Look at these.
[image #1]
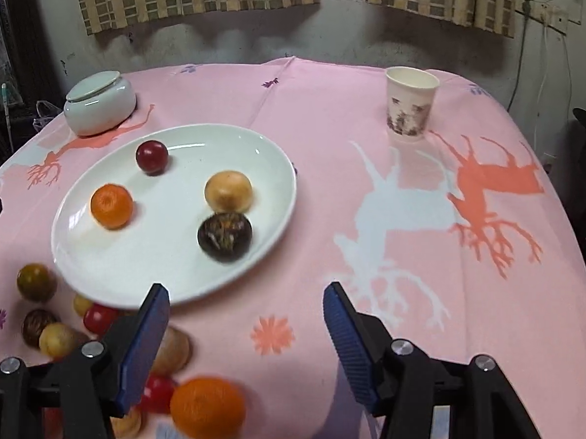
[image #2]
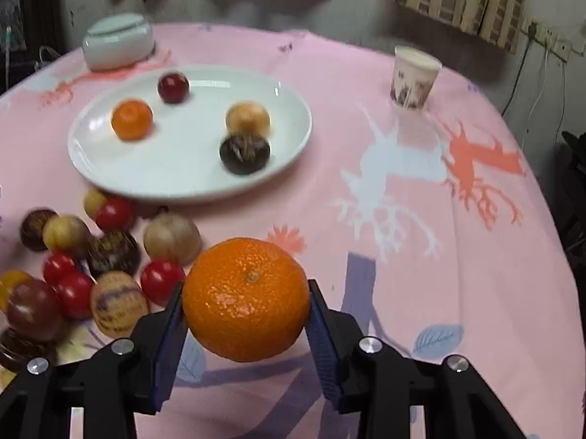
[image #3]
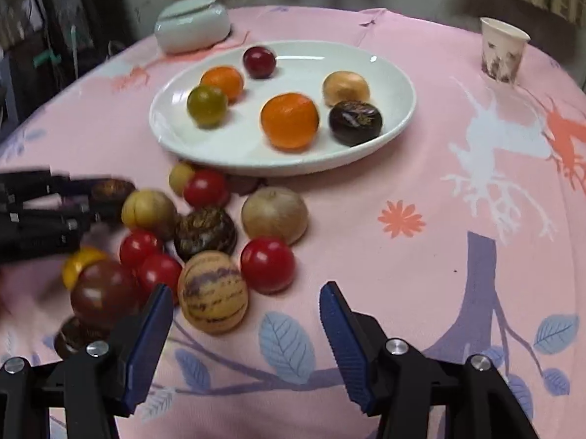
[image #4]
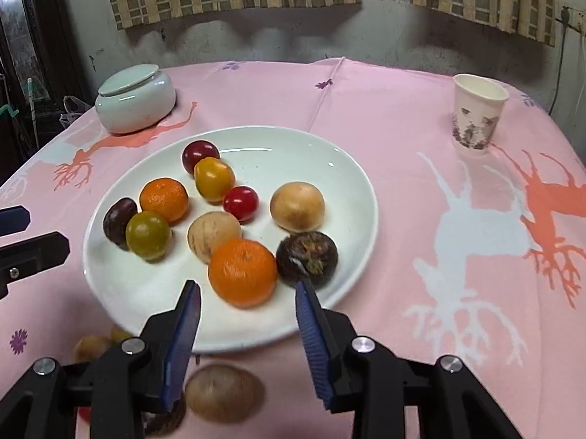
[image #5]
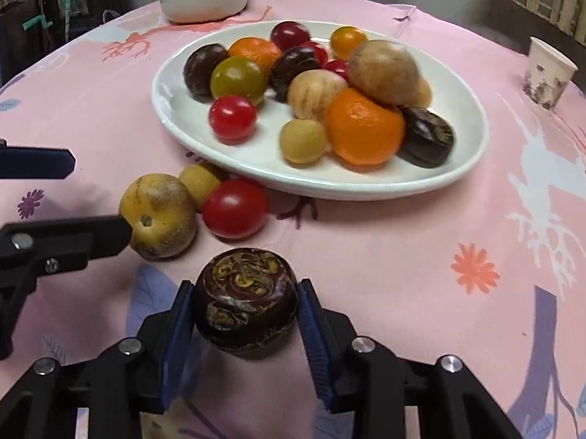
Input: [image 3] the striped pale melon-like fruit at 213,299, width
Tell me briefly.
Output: About 1.4 inches.
